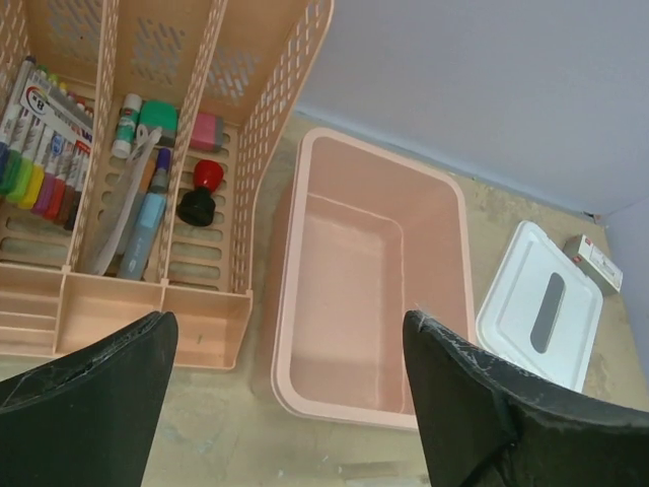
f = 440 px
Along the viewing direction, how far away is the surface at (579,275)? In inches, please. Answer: 31.3 in
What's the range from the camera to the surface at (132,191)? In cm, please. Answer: 42.2 cm
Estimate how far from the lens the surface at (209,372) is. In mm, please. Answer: 449 mm
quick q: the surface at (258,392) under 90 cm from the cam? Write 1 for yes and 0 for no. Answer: 1
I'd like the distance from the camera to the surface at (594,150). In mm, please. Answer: 747 mm
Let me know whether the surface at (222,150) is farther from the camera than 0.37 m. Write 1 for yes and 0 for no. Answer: 1
